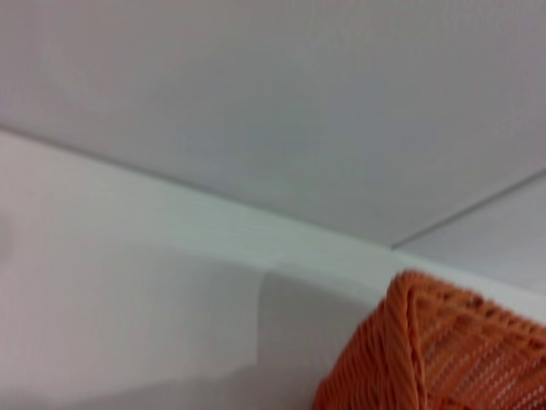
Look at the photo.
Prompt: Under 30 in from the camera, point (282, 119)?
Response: yes

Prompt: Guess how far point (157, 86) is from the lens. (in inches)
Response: 11.2 in

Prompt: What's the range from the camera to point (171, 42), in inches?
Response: 10.0 in

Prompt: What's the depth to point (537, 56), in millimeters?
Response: 252 mm

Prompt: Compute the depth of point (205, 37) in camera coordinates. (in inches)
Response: 9.9 in

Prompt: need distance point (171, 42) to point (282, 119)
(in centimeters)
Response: 8.4 cm

